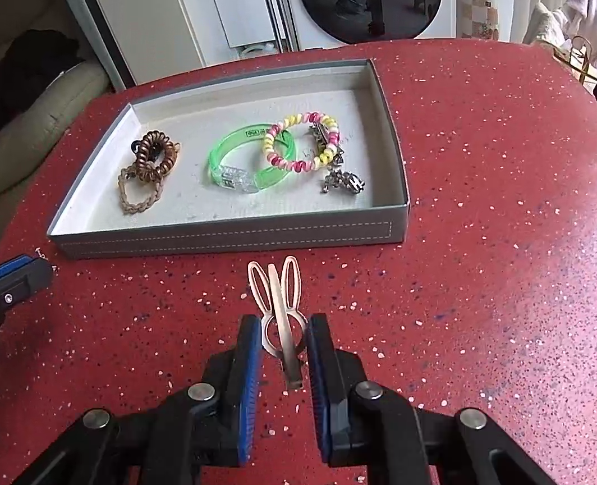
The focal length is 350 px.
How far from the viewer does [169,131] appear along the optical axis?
361 millimetres

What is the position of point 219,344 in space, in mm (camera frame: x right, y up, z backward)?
(-49, -63, -203)

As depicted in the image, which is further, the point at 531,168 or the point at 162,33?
the point at 162,33

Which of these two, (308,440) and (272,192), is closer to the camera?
(308,440)

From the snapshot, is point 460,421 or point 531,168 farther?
point 531,168

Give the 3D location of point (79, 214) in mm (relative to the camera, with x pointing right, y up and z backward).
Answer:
(-210, 27, -285)

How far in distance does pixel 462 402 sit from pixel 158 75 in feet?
3.789

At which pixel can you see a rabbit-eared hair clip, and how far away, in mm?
(280, 310), 132 mm

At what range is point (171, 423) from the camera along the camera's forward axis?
6.3cm

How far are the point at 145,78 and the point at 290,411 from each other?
1.136m

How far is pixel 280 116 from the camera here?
0.334 meters

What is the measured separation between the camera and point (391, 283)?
0.683 ft

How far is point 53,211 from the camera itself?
32.9 centimetres

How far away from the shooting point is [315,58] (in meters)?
0.419

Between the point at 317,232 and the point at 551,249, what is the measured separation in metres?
0.169

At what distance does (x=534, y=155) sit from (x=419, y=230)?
14.9cm

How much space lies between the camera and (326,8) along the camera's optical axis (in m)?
1.001

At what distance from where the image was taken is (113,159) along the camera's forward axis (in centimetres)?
33.8
